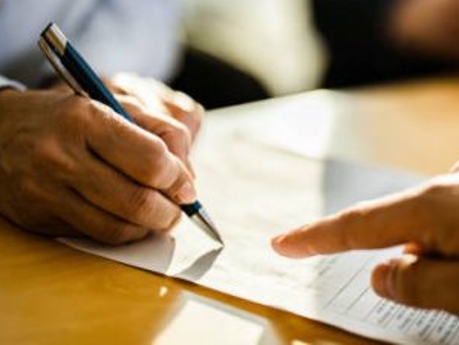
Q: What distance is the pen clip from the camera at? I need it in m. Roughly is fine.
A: 0.49
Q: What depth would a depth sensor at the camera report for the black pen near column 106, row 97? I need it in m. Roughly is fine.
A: 0.50
